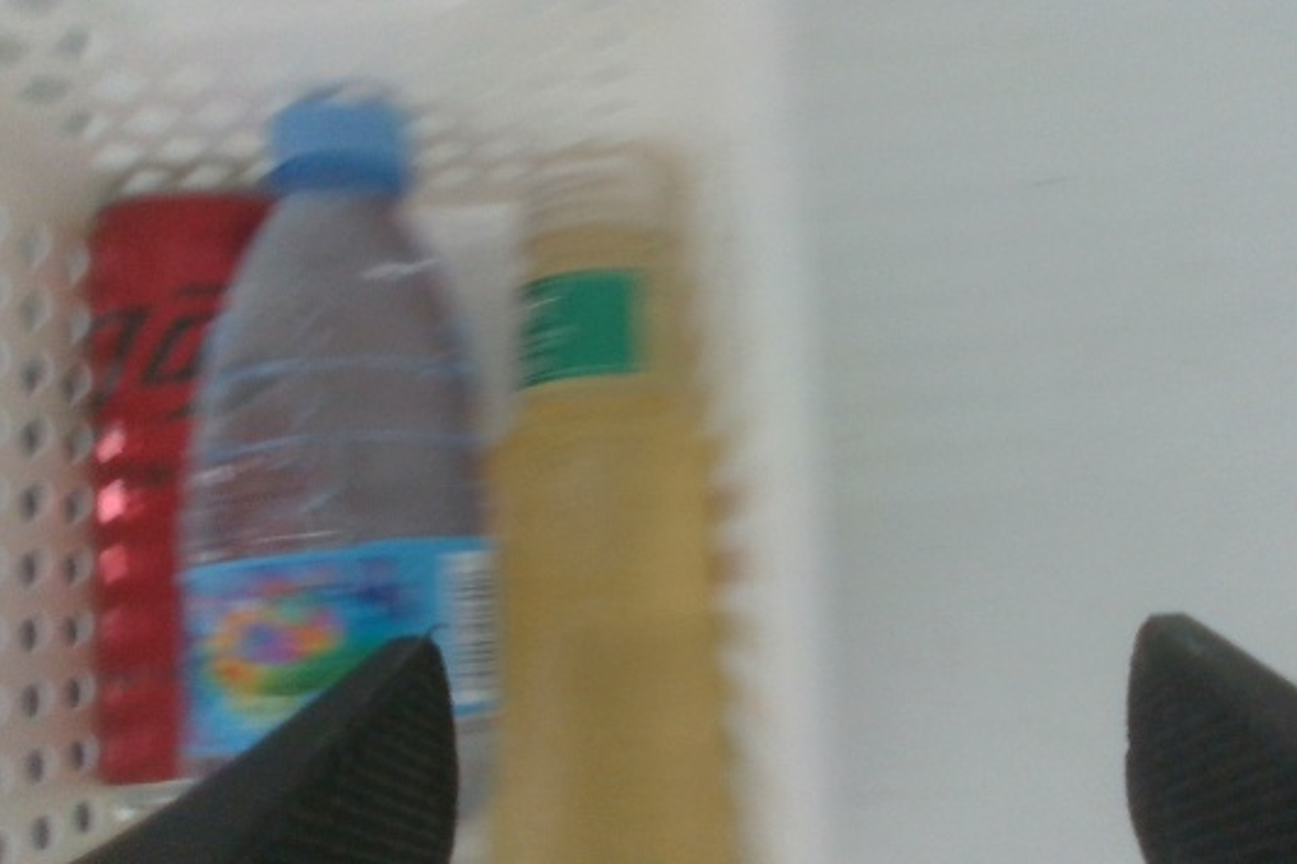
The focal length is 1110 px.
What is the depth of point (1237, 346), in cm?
35.3
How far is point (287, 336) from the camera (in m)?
0.252
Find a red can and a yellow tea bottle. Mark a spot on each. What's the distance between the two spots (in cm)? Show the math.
Red can: pixel (143, 476), depth ~ 28.6 cm
Yellow tea bottle: pixel (610, 547), depth ~ 26.0 cm
Offset across the image ~ 12.4 cm
Depth offset = 28.6 - 26.0 = 2.6 cm
Straight-line distance = sqrt(offset across the image**2 + depth offset**2) = sqrt(12.4**2 + 2.6**2) = 12.7 cm
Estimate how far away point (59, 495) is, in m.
0.272
